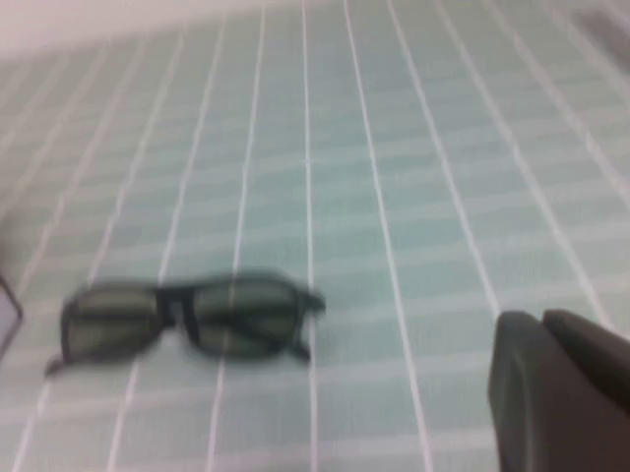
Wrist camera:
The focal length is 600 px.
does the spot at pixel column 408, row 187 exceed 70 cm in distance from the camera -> No.
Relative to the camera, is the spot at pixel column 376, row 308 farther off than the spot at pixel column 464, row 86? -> No.
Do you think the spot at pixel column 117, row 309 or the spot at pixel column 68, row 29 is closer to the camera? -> spot at pixel column 117, row 309
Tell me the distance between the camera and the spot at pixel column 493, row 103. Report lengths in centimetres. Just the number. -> 48.6
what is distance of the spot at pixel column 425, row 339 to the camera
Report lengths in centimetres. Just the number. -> 31.2
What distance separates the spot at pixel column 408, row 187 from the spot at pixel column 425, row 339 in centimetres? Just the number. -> 14.1
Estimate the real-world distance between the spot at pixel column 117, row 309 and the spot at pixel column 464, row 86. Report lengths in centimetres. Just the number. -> 34.0
